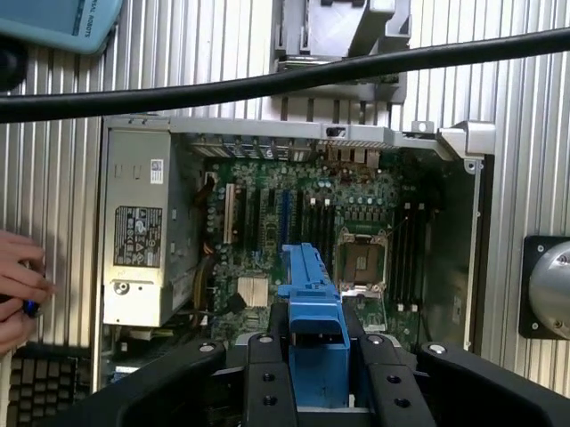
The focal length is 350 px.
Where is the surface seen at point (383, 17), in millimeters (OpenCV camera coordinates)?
(113, -229, 396)

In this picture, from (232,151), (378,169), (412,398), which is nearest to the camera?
(412,398)

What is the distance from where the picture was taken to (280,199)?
518 mm

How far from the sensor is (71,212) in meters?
0.54

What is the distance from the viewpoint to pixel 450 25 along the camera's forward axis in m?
0.53

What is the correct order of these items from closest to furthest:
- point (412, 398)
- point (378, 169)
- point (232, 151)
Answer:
point (412, 398) < point (232, 151) < point (378, 169)

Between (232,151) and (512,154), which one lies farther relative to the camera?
(512,154)

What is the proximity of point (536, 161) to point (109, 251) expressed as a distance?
61.1 centimetres

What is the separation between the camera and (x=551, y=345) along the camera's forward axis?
0.55 m

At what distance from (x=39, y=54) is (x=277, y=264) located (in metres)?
0.48

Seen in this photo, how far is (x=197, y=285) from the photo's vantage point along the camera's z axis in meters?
0.44

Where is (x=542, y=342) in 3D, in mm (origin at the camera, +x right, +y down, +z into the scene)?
(407, 197, 547)

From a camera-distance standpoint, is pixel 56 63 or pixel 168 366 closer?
pixel 168 366

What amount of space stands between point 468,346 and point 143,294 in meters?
0.35

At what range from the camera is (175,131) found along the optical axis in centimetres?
36.4

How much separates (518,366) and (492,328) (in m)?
0.07

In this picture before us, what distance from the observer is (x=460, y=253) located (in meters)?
0.40

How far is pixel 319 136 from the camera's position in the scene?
1.197ft

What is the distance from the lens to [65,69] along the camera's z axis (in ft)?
1.74

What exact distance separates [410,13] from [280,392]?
58.7 cm

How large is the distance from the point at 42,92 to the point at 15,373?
1.400 feet

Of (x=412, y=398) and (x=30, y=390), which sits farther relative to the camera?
(x=30, y=390)

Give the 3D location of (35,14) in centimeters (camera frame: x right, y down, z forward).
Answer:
(-35.8, -29.1, 49.8)
